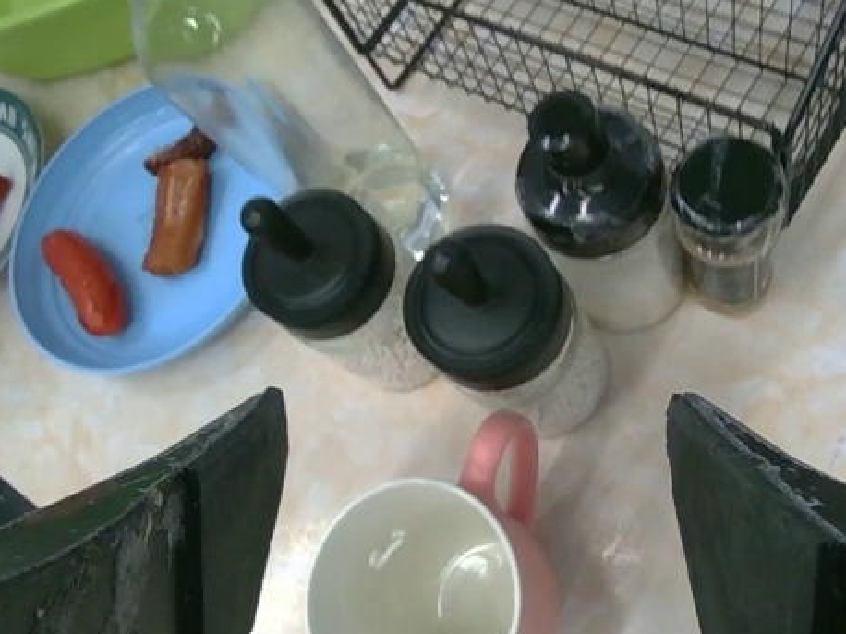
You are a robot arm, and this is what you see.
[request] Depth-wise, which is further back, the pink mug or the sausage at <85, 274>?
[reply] The sausage.
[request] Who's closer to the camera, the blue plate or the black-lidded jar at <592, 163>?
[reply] The black-lidded jar.
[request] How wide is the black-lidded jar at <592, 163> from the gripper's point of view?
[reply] Approximately 5 cm.
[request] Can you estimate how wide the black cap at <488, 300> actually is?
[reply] Approximately 6 cm.
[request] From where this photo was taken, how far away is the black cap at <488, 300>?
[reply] Approximately 30 cm.
